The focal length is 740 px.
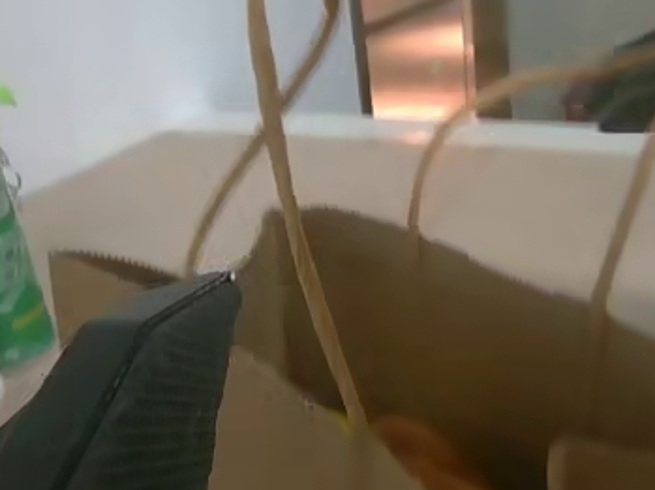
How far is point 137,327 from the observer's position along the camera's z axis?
79 millimetres

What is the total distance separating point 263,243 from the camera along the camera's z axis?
25.4 cm

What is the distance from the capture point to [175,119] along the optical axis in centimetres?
92.4

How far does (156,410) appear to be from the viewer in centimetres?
7.5

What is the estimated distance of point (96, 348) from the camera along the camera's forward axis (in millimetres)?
76

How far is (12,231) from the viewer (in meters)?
0.46

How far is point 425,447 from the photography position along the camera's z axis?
0.710 ft

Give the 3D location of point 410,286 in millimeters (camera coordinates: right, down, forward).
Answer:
(26, 13, 230)

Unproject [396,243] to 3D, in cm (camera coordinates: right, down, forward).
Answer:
(2.2, -0.1, 23.1)

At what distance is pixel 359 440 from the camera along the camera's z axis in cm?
14.0

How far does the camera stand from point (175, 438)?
0.257 ft

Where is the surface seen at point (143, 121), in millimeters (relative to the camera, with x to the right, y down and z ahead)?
(-207, -141, 883)
